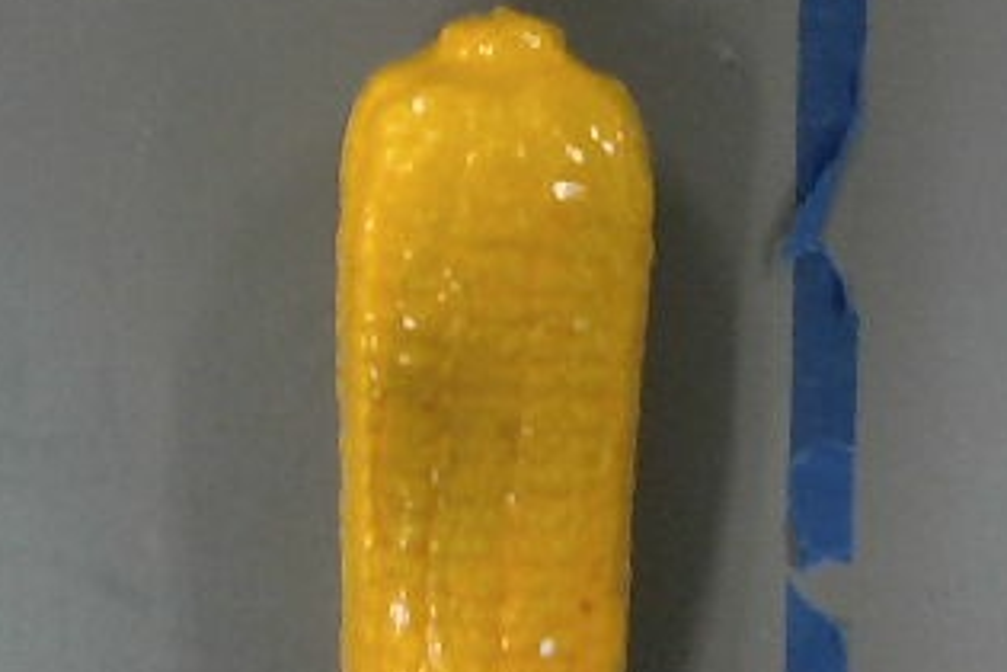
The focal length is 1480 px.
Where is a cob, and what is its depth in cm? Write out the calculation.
Pixel: (493, 552)
Endpoints: (340, 505), (631, 505)
Apparent span = 631 - 340 = 291 px
Actual span ≈ 3.7 cm
Depth = focal length × actual span / apparent span = 1480 × 3.7 / 291 = 18.8 cm
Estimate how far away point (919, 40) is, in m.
0.214
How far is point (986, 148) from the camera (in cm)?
21.6
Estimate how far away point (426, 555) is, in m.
0.186
